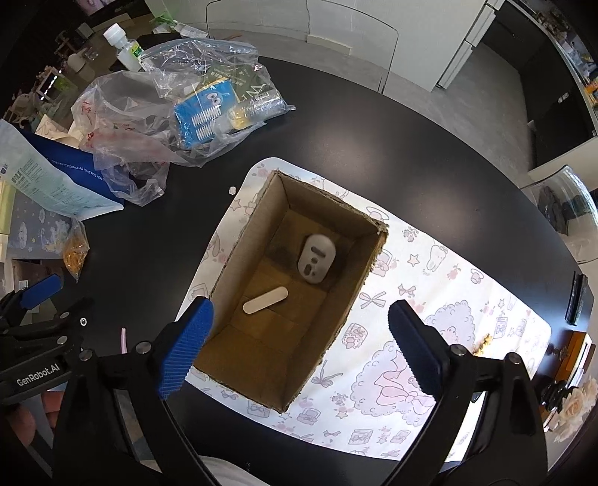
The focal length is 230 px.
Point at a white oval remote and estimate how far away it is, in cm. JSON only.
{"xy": [318, 254], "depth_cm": 26.3}
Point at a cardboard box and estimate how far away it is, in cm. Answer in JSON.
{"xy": [262, 355], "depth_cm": 26.0}
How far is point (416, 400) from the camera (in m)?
0.280
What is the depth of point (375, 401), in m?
0.285
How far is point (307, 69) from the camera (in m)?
0.354
